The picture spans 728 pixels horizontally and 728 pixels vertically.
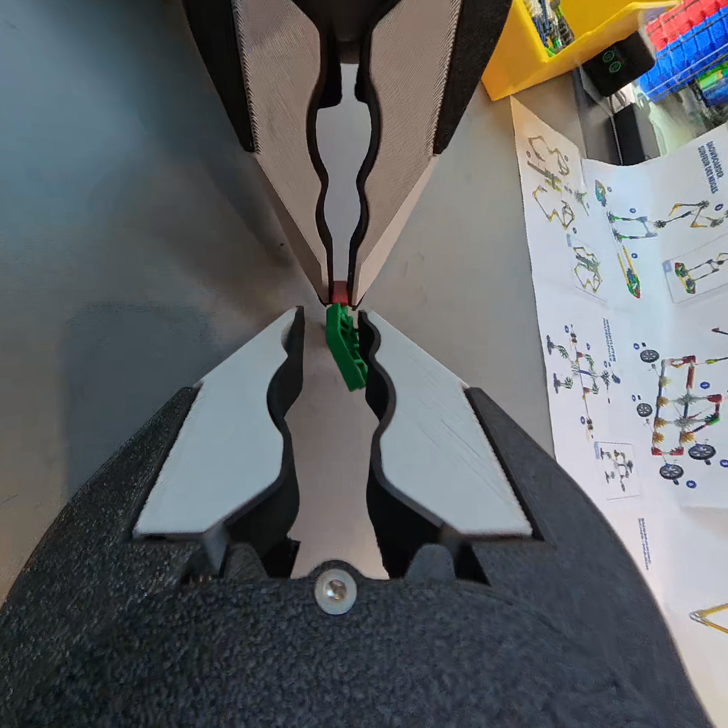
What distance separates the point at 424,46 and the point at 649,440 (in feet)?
1.342

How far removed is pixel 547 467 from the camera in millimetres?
79

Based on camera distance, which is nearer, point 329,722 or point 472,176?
point 329,722

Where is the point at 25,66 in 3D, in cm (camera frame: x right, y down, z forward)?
(-12.0, -10.6, 11.9)

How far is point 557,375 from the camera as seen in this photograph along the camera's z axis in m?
0.312

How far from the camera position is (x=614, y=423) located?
1.175 feet

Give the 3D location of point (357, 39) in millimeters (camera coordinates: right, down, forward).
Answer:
(-3, -115, 129)

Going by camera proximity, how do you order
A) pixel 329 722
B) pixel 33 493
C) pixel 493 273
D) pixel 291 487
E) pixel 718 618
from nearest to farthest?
pixel 329 722 → pixel 291 487 → pixel 33 493 → pixel 493 273 → pixel 718 618

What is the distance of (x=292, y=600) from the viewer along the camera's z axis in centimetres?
5.1

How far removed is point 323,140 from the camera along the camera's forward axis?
20.1cm

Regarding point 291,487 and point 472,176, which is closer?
point 291,487

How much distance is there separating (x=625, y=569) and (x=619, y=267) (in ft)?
1.477

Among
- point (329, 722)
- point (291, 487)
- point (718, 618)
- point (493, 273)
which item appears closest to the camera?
point (329, 722)

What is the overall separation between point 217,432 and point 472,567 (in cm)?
5.6

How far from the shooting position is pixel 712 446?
36.1 cm

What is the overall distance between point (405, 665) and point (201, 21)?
0.506 feet

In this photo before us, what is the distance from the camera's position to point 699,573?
344 mm

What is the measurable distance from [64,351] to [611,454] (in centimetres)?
39.4

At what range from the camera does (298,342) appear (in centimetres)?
12.0

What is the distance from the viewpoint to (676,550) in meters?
0.355

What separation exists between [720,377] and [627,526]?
0.542 feet

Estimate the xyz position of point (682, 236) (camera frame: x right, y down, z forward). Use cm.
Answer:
(33.1, -13.5, 41.5)

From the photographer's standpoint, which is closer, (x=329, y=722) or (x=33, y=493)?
(x=329, y=722)
